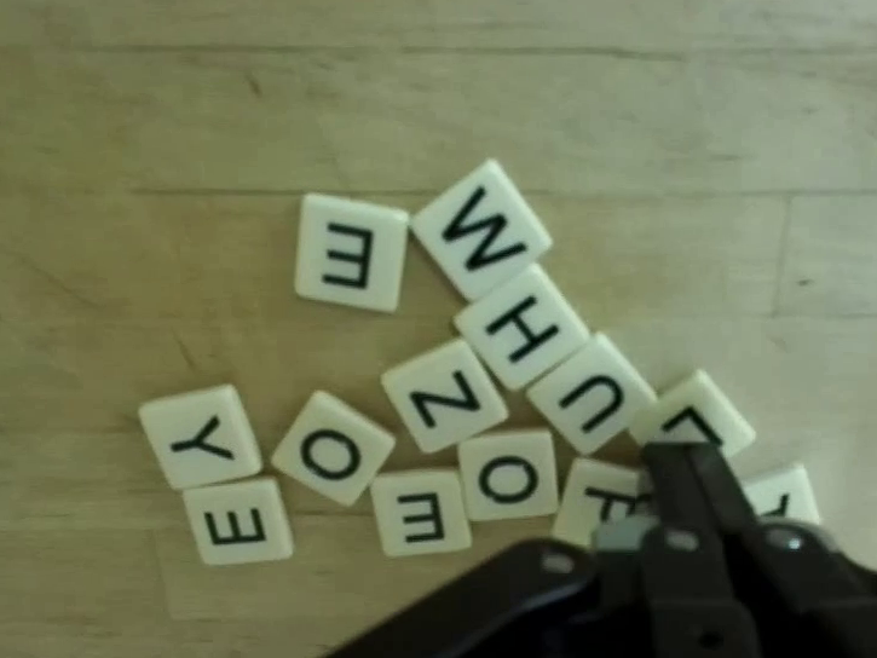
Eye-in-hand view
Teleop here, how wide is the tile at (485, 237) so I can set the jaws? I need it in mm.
19 mm
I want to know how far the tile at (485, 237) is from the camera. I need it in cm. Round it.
16 cm
